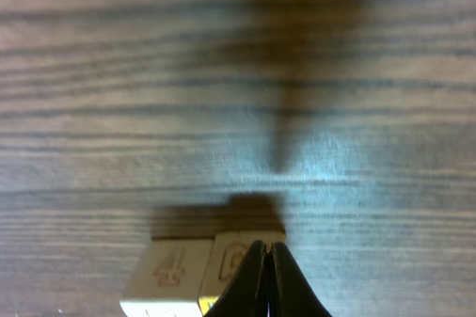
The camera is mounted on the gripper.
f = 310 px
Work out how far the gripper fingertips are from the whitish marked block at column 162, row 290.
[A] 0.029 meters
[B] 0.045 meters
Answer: B
